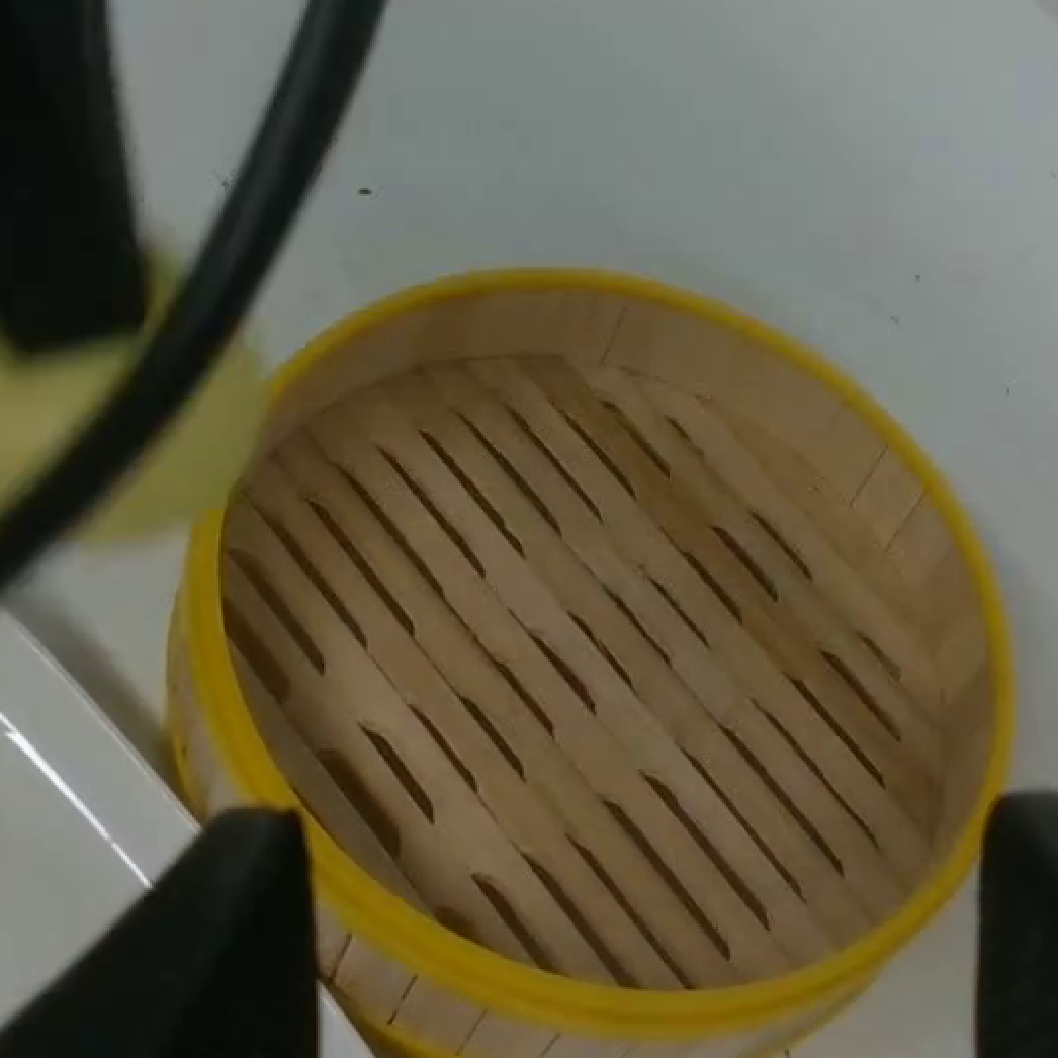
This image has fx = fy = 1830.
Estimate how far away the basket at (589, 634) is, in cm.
49.0
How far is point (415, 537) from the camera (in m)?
0.52
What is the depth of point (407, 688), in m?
0.49
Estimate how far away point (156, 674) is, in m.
0.51
